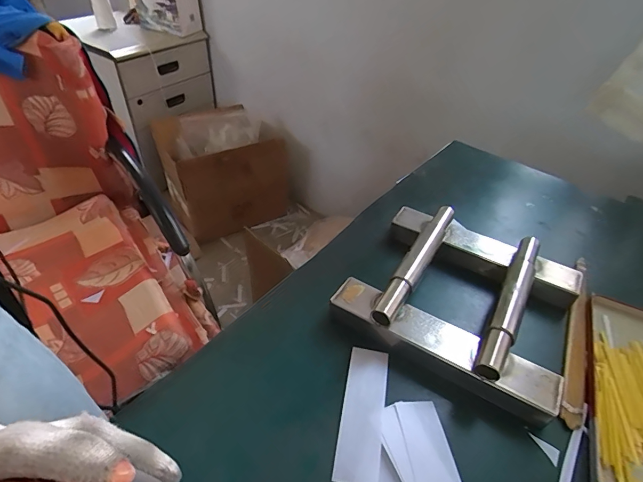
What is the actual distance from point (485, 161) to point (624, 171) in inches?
14.67

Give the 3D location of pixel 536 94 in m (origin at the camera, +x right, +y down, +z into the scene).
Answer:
(0.447, -0.306, 0.821)

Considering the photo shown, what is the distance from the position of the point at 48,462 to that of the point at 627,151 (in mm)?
888

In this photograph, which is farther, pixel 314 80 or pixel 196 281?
pixel 314 80

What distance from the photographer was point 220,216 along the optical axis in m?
1.445

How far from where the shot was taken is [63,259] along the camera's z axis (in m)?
0.679

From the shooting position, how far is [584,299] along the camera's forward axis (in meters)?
0.405

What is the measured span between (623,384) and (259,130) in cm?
136.5

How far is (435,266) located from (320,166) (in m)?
1.047

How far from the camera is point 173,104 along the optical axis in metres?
1.567

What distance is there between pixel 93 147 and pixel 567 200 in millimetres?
788

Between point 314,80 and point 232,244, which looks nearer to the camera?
point 314,80

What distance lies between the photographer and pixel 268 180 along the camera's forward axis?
147.0 cm

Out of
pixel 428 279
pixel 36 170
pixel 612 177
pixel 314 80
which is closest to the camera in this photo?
pixel 428 279

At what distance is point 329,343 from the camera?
364 mm

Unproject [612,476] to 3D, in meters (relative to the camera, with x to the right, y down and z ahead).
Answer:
(0.209, 0.169, 0.283)

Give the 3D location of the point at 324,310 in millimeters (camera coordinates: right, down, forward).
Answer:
(3, 69, 392)

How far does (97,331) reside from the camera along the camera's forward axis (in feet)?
1.941

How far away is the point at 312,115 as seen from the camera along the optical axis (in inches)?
52.89

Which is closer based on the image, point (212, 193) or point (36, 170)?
point (36, 170)

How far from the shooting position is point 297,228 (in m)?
1.571

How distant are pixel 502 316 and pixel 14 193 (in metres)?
0.845

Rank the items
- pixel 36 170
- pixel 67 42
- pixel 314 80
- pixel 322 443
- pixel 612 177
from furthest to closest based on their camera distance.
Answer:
pixel 314 80 > pixel 612 177 > pixel 36 170 > pixel 67 42 > pixel 322 443
